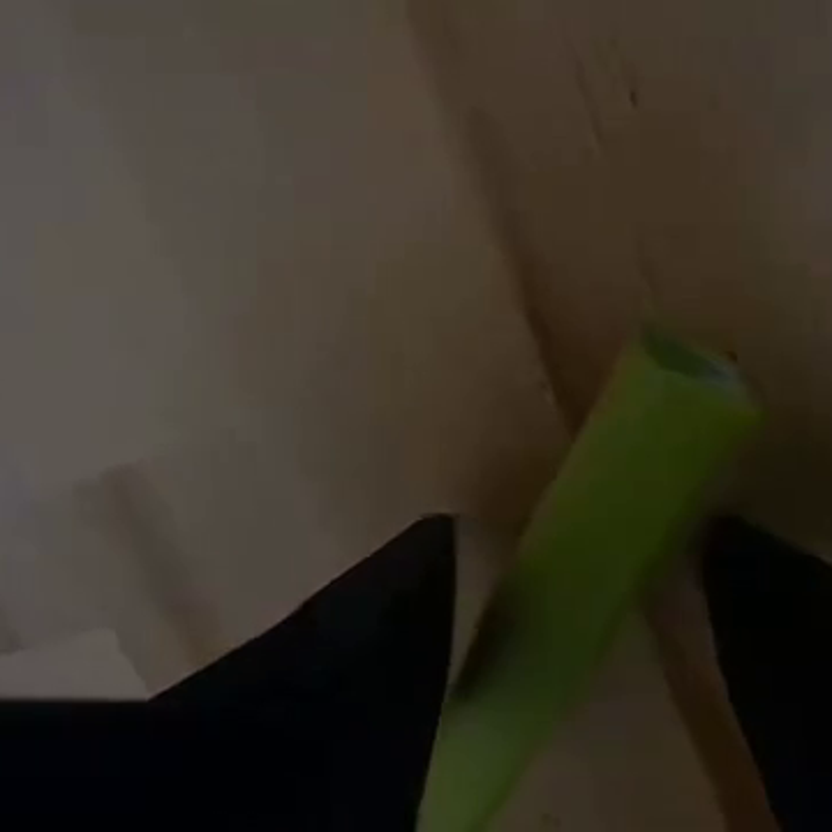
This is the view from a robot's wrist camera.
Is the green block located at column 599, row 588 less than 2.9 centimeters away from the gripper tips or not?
Yes.
